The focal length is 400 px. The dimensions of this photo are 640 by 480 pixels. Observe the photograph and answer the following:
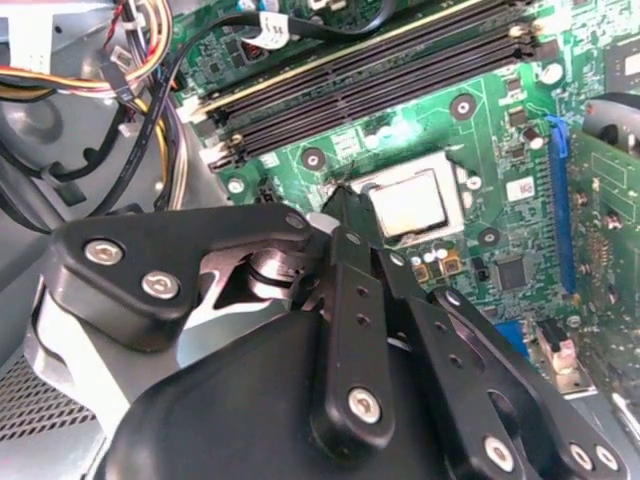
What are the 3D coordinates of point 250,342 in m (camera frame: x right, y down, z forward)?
(-0.013, 0.020, 0.075)

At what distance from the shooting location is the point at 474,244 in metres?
0.22

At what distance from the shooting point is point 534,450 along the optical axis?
0.275 feet

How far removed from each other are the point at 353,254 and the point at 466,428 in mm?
55

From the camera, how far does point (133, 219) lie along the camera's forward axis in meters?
0.08

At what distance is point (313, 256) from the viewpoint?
115 mm

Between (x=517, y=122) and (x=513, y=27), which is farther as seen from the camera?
(x=517, y=122)

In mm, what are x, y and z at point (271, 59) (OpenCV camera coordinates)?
(-21, -80, 177)

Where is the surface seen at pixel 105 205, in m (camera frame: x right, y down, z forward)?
(-0.105, -0.016, 0.193)

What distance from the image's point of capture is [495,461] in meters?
0.06

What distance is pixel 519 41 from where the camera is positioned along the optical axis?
0.16 meters

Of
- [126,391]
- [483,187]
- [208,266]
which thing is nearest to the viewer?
[126,391]

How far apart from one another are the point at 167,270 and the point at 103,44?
0.542 feet

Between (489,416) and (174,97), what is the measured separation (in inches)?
7.22

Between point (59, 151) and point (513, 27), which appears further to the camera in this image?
point (59, 151)

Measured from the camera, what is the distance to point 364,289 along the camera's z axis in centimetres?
9.5

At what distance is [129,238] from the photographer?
7.9 cm

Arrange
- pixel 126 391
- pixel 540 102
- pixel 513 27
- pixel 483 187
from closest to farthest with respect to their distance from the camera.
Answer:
pixel 126 391, pixel 513 27, pixel 540 102, pixel 483 187

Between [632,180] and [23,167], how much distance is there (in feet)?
0.95

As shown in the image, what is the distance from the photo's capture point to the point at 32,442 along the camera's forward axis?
0.400 ft

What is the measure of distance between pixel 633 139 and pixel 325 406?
14.8 centimetres

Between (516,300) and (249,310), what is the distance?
196mm
